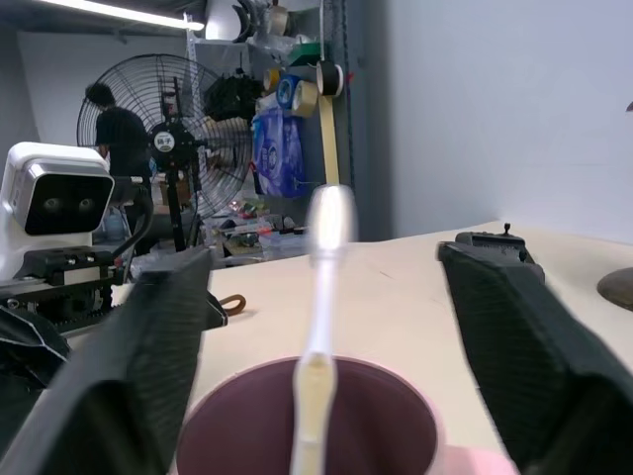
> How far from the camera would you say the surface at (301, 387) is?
The surface at (301, 387) sits about 156 millimetres away.
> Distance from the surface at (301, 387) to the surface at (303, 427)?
Around 15 millimetres, point to point.
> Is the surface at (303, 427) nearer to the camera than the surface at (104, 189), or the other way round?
The surface at (303, 427) is closer to the camera.
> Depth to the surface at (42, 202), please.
Approximately 208 millimetres.
